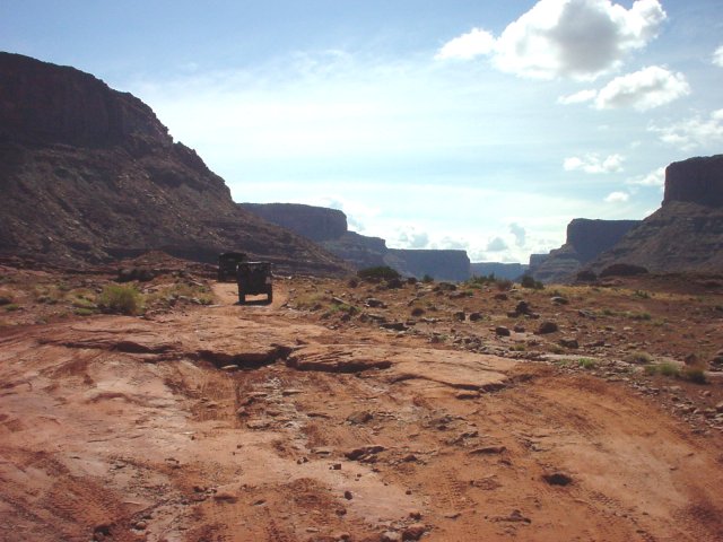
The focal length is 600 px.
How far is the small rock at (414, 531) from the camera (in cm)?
543.8
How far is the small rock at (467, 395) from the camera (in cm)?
891.4
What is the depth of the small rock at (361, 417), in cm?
819.5
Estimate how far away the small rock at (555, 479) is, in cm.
644.5
